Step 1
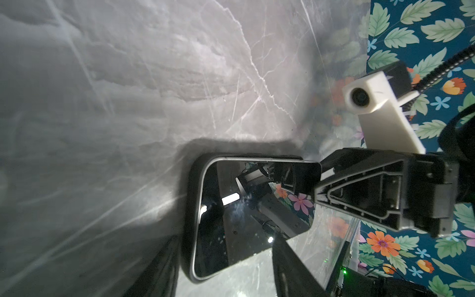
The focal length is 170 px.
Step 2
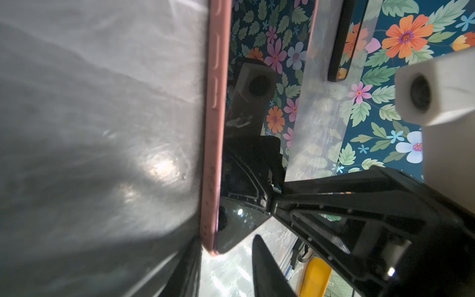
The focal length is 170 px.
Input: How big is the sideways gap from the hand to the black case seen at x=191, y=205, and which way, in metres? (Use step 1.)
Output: Left 0.02 m.
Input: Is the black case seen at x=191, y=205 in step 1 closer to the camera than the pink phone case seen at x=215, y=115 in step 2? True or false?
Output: False.
